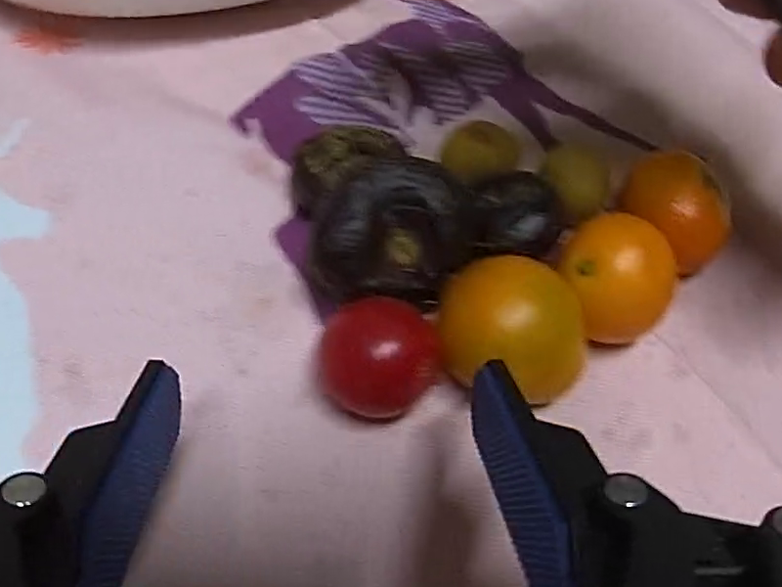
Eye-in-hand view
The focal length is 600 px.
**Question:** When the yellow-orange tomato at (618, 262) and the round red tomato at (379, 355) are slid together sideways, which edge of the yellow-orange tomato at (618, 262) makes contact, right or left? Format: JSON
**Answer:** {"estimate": "left"}

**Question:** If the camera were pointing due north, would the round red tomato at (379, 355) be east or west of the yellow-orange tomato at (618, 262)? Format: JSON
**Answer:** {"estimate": "west"}

